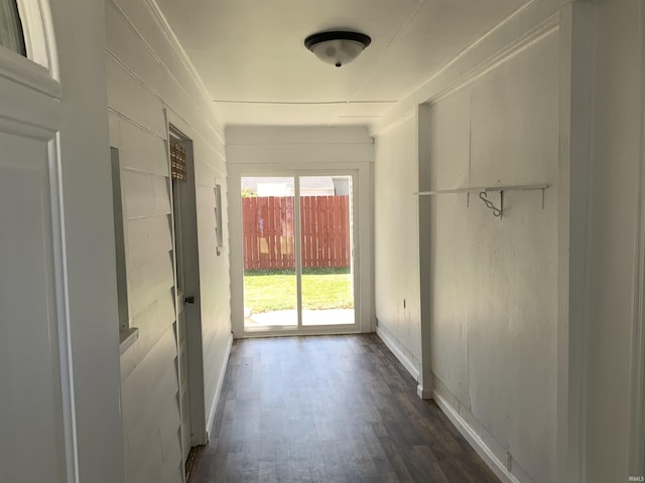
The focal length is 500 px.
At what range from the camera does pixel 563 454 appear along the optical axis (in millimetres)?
2027

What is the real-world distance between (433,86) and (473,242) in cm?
121

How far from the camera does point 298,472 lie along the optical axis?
2.94 m

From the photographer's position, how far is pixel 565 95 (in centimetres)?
195

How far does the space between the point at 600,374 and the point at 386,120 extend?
143 inches

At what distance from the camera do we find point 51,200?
2.15ft

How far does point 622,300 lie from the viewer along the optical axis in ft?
5.69

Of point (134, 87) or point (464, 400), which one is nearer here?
point (134, 87)

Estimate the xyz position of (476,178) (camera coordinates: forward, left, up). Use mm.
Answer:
(3092, -949, 389)

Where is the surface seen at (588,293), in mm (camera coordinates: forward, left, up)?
(1940, -1029, -201)

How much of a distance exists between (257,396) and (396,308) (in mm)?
1713

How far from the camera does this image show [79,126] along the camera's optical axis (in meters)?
0.75

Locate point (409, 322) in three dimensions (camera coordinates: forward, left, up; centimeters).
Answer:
(461, -80, -75)

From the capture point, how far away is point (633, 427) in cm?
167

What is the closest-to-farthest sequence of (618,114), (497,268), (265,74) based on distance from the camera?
(618,114)
(497,268)
(265,74)

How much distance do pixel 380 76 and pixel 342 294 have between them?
10.3 ft

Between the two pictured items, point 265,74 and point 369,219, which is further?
point 369,219

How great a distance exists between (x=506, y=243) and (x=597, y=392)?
0.99m

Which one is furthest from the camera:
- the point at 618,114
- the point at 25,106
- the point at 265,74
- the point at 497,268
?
the point at 265,74

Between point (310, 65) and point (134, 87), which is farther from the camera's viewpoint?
point (310, 65)

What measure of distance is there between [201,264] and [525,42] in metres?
2.28

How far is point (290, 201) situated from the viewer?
5.90m

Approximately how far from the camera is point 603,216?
1848mm
